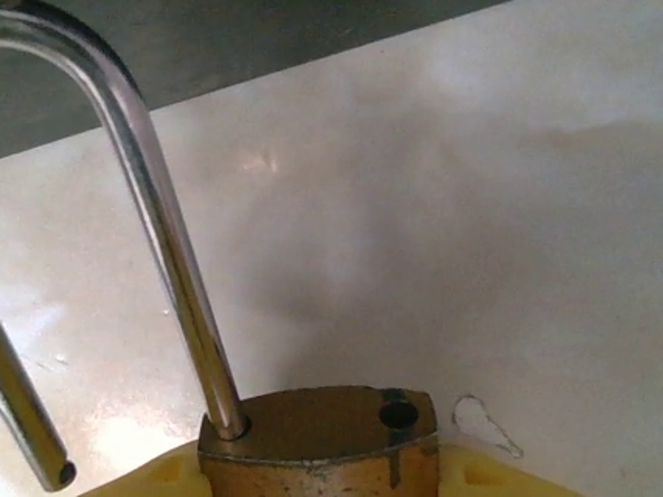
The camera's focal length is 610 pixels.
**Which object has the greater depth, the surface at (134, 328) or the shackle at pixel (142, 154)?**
The surface at (134, 328).

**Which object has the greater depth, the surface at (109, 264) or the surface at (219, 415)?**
The surface at (109, 264).

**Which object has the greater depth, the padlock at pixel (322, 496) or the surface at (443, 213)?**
The surface at (443, 213).

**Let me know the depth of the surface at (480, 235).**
Estimated at 0.094 m.

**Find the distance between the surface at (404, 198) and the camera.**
That's 0.096 m.

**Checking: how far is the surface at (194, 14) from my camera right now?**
Roughly 0.078 m.

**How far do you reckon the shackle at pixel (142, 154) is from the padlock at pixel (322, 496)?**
I get 0.046 m.

